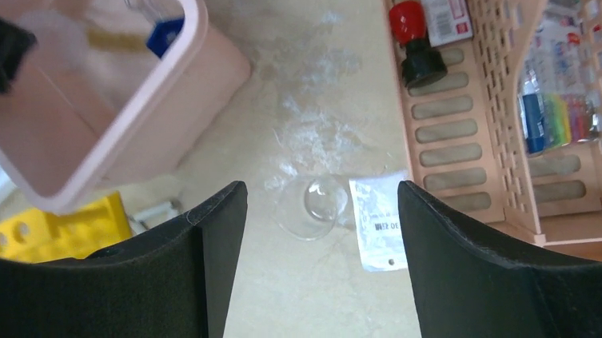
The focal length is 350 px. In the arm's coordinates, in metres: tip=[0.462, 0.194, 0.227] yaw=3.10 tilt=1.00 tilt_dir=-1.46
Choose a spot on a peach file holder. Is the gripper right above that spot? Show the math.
Peach file holder: pixel (569, 197)
Spot straight below the gripper: (372, 184)
Gap right in the picture: about 0.179 m
Gap up in the picture: about -0.013 m
Picture right, in the arm's axes = (cos(yaw), sin(yaw)) = (cos(3.10), sin(3.10)) = (-0.999, 0.042)
Picture up, in the arm's axes = (-sin(yaw), cos(yaw)) = (-0.042, -0.999)
Move = gap right * picture right + gap up * picture up = 0.179 * (-0.999, 0.042) + (-0.013) * (-0.042, -0.999) = (-0.178, 0.021) m
Goal = tip + move = (0.462, 0.194) + (-0.178, 0.021) = (0.284, 0.215) m
Distance to move = sqrt((-0.178)^2 + 0.021^2) = 0.179 m
Lined up (within 0.02 m)? 0.179 >= 0.02, so no
